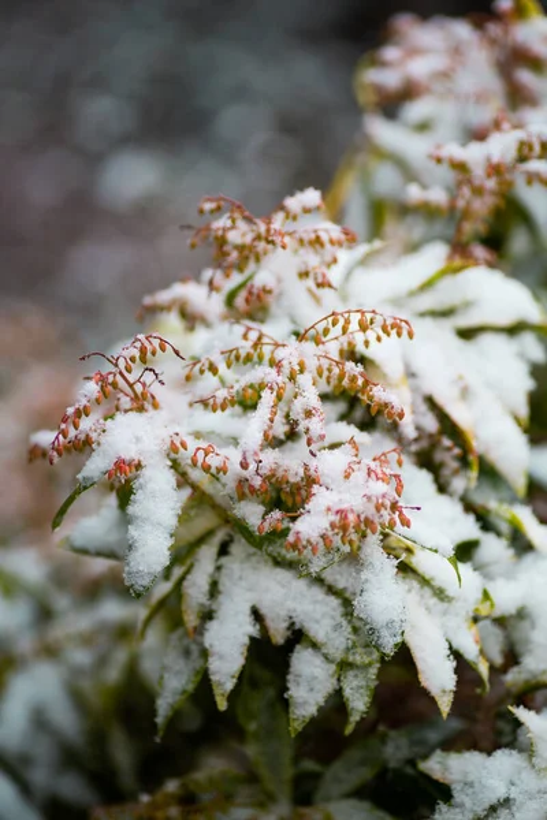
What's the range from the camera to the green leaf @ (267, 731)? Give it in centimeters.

40.9

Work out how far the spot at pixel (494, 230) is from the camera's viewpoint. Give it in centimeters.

52.3

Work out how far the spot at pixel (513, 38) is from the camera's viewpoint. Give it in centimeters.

52.7

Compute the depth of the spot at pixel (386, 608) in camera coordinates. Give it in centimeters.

33.9

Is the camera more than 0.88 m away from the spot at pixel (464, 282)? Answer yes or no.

No

